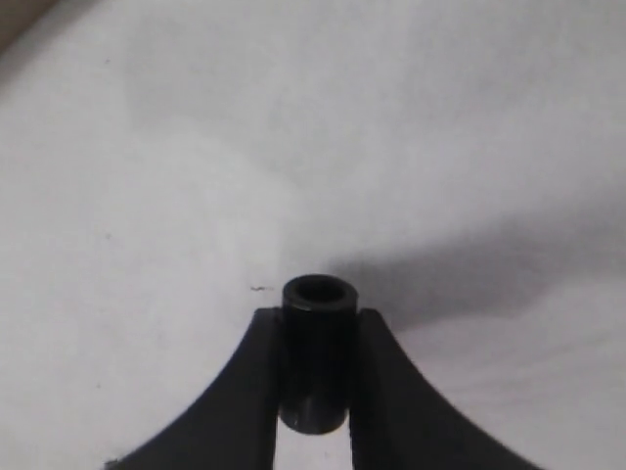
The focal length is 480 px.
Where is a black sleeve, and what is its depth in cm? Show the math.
Pixel: (317, 366)
Edges: (317, 434), (319, 274)
Apparent size = sqrt((319 - 317)^2 + (434 - 274)^2) = 160 px
Real size ≈ 3.7 cm
Depth = focal length * real size / apparent size = 480 * 3.7 / 160 = 11.1 cm
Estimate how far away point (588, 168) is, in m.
0.106
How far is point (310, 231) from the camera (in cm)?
12.8
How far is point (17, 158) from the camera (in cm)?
14.8
